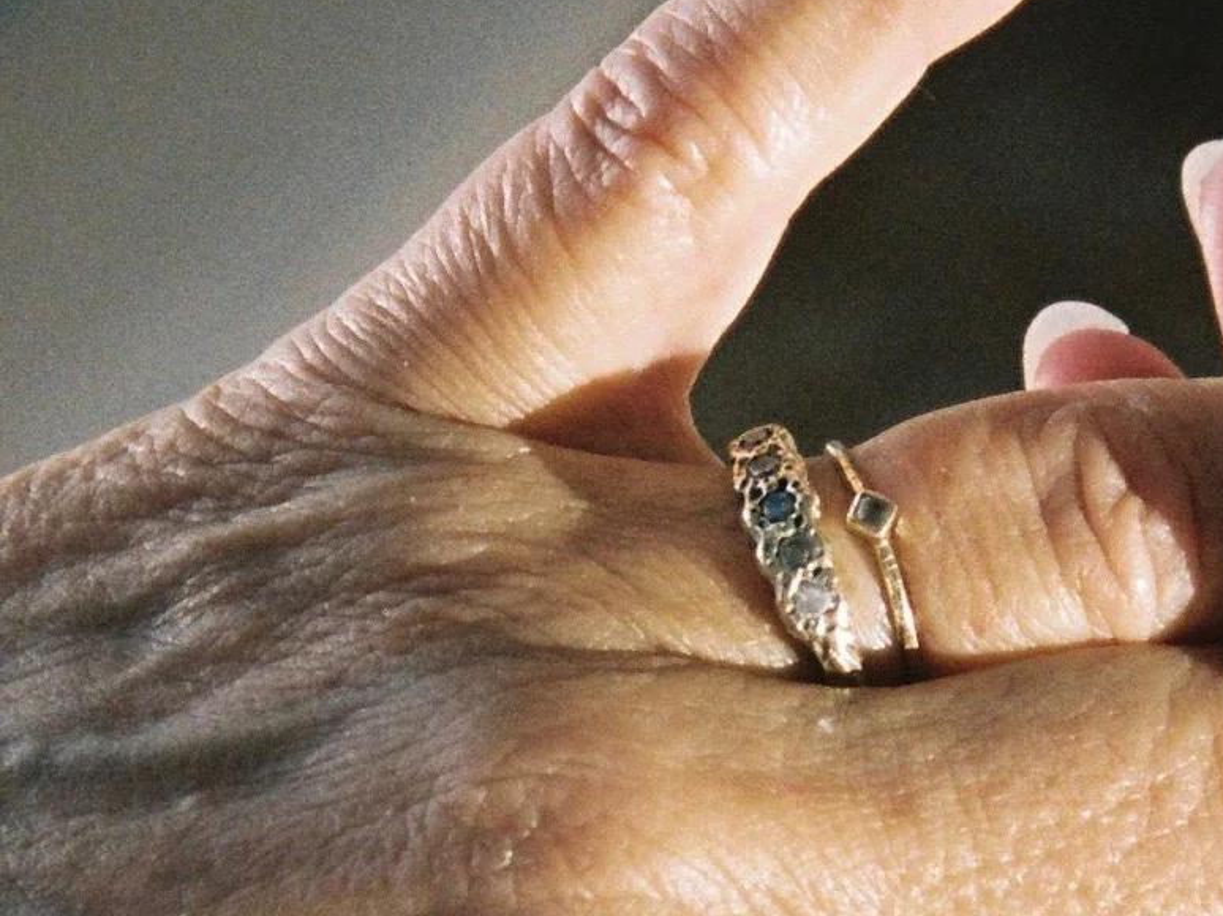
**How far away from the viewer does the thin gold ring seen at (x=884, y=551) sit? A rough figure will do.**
Close to 14 in.

